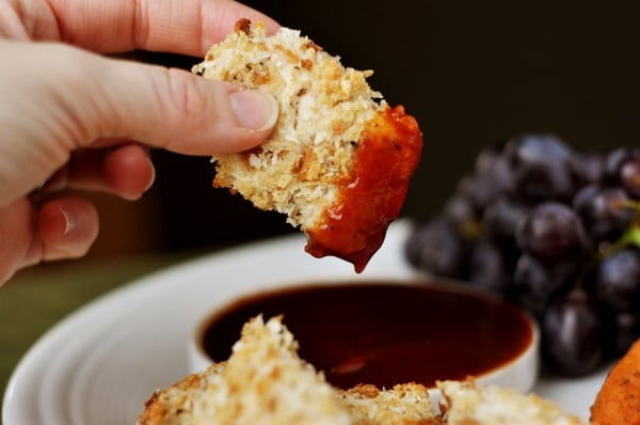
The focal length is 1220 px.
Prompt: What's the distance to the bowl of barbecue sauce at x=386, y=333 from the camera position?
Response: 31.5 cm

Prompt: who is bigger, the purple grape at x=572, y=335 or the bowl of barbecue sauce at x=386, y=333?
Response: the bowl of barbecue sauce

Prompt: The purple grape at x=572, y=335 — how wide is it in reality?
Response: 1.6 cm

